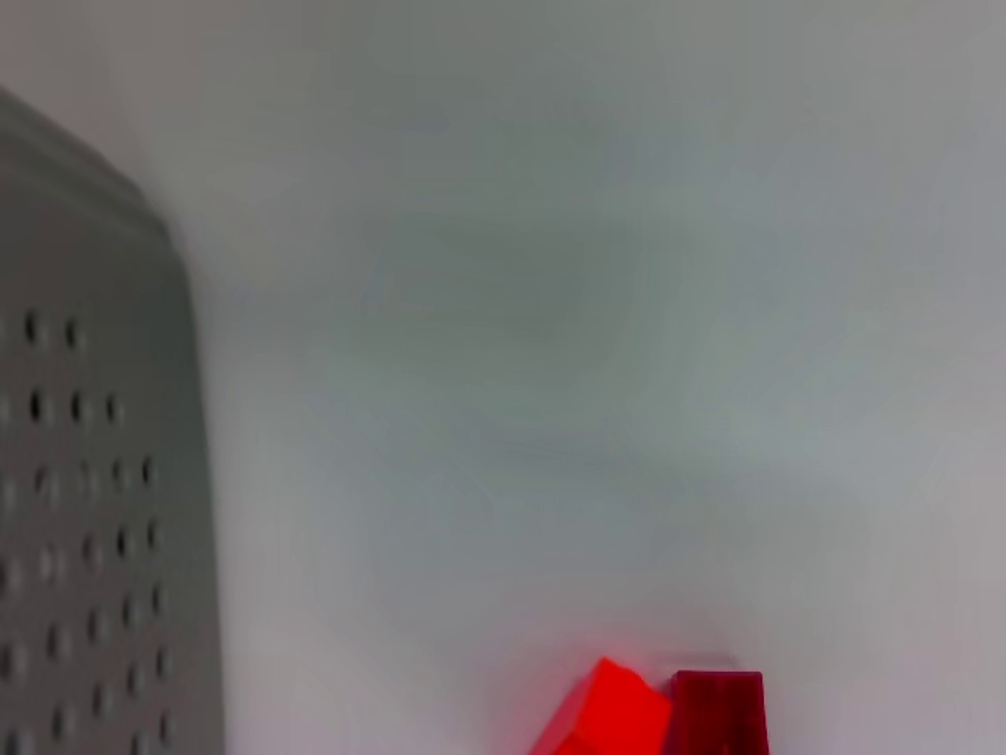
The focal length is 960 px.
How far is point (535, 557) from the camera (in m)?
0.19
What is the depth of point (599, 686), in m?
0.18
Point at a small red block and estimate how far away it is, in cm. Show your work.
Position in the image: (613, 714)
Endpoints: (560, 707), (670, 707)
Span in the image = 670 - 560 = 110 px
Real span ≈ 2.1 cm
Distance = focal length * real span / span in the image = 960 * 2.1 / 110 = 18.3 cm
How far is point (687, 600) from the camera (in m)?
0.19
